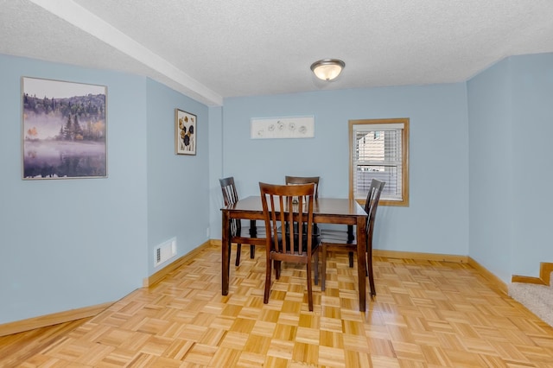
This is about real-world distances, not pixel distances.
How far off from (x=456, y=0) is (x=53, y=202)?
3.33m

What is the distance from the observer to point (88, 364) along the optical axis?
1.60 m

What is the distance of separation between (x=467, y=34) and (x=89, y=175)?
3.35 metres

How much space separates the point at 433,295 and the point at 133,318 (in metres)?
2.55

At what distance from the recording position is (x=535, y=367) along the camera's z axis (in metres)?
1.55

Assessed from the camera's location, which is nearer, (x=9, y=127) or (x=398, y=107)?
(x=9, y=127)

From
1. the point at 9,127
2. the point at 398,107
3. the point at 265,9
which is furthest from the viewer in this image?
the point at 398,107

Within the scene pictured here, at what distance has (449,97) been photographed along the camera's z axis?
10.6ft

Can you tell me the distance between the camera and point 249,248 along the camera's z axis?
379 centimetres

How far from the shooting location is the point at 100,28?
6.11 feet

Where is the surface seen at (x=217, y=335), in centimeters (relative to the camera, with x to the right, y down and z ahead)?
(-41, 105, 185)

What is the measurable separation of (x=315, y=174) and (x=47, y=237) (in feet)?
9.42

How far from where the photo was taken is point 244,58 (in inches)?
98.3

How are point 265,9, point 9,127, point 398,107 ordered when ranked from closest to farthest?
point 265,9 < point 9,127 < point 398,107

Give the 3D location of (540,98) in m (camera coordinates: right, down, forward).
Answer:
(2.31, -0.75, 2.35)

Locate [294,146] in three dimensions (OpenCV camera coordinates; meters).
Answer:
(0.24, -0.52, 3.70)

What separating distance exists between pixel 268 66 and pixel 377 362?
259 centimetres

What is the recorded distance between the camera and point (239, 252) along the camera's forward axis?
3.12m

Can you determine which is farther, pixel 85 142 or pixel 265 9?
pixel 85 142

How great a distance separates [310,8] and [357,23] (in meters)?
0.40

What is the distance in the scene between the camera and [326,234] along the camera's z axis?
2715mm

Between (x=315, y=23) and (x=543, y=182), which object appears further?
(x=543, y=182)

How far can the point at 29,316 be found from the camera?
2193mm
